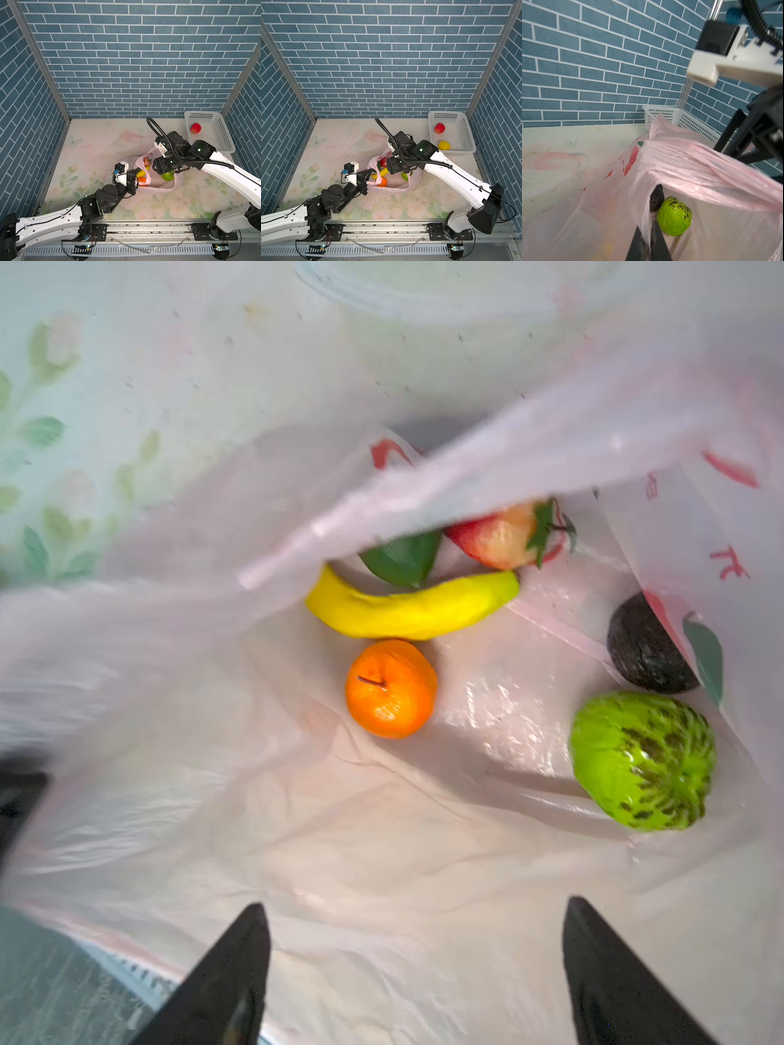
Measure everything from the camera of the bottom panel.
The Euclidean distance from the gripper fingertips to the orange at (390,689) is 19 cm.
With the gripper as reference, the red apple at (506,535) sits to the right.
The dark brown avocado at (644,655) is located 22 cm from the end effector's fingertips.
